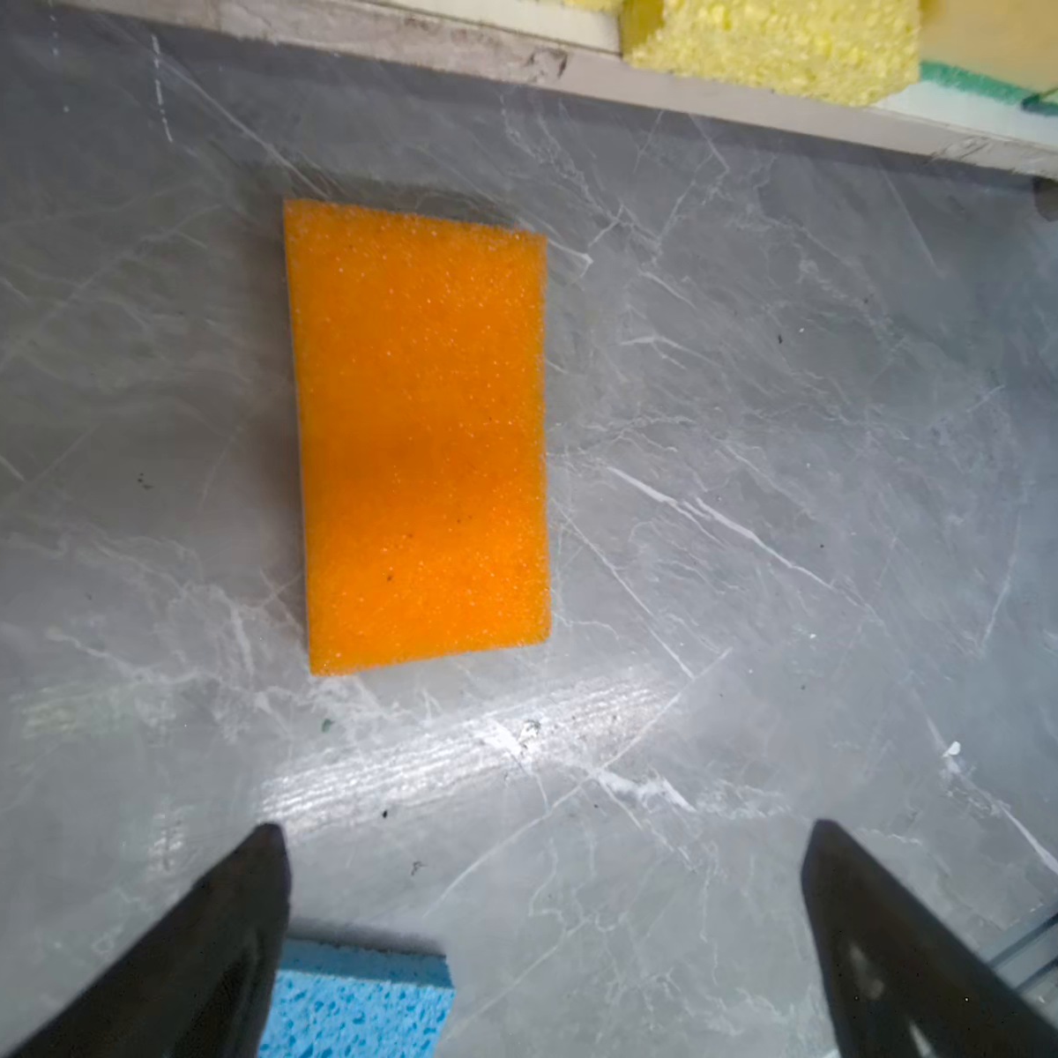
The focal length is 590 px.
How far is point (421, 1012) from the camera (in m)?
0.186
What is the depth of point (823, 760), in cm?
27.1
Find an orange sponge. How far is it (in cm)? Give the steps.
Position in the image: (421, 439)
Opposite edges: (300, 438), (543, 424)
Size in pixels = sqrt((543 - 300)**2 + (438 - 424)**2) = 243 px
Actual size ~ 6.8 cm
Distance from the camera = focal length * actual size / size in pixels = 590 * 6.8 / 243 = 16.5 cm
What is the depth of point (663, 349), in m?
0.216
